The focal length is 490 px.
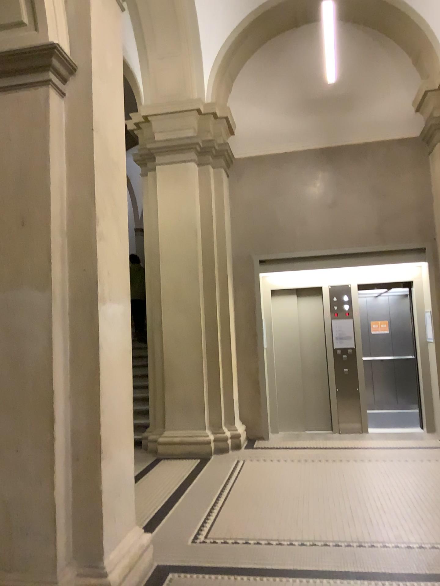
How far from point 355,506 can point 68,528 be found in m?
2.47

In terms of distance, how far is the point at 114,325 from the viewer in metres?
3.12

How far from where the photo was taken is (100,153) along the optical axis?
307 cm

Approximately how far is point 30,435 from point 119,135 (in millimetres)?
2029

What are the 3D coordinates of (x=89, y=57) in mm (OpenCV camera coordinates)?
(-821, -1454, 3080)

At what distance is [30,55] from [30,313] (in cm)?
151

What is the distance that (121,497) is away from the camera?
3010 millimetres

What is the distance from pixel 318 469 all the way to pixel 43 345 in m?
3.41

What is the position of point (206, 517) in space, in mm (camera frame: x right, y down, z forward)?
(-106, 1911, 4027)

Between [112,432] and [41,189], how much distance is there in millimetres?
1524

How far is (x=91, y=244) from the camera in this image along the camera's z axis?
290 cm

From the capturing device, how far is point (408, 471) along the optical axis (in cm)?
468

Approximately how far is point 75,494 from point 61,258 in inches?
53.0

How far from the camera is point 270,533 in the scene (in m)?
3.65

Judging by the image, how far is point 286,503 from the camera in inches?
167

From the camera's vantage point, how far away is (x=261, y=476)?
195 inches

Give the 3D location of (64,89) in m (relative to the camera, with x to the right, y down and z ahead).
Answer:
(-0.91, -1.16, 2.87)

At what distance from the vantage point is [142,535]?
3.33 meters
